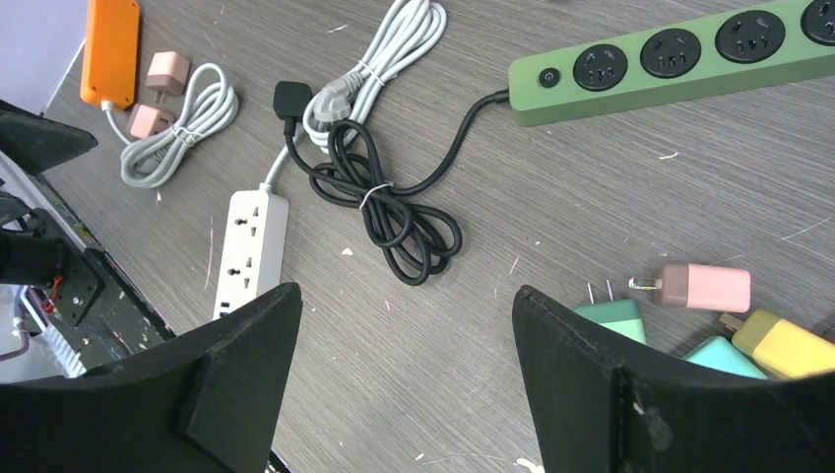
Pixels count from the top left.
Input: How far is the black plug at (293,94) from my fingertips?
Output: 32.7 cm
Input: Is the gripper going to be short of the white power strip at (259,209) even after moving 40 cm in the direction it points?
Output: No
Input: Horizontally speaking, is the green power strip at (763,44) right of the tool tip?
Output: Yes
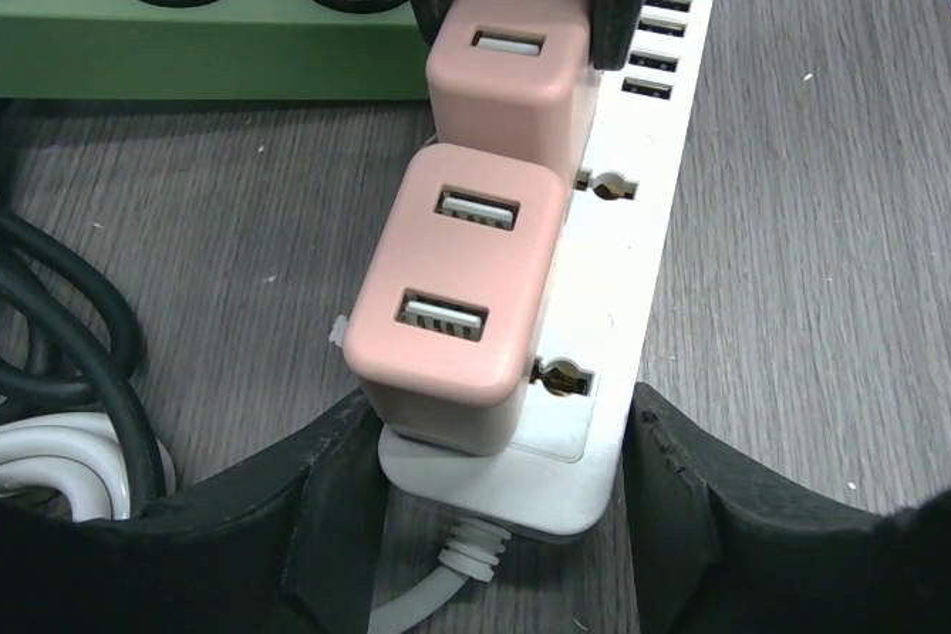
Input: How far is the green power strip at (64,40) from my fingertips?
Output: 14.0 cm
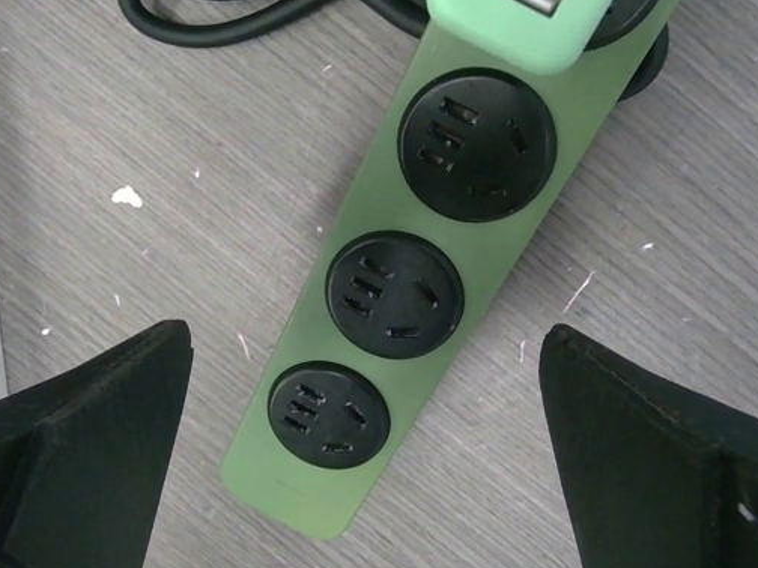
Input: How far is the green socket strip at (312,496) from my fingertips?
Output: 7.9 cm
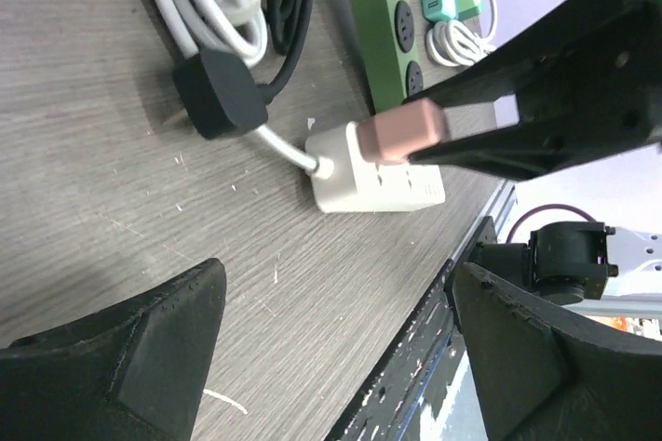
Input: How far is the white power strip at (367,187) from my fingertips?
Output: 9.7 cm
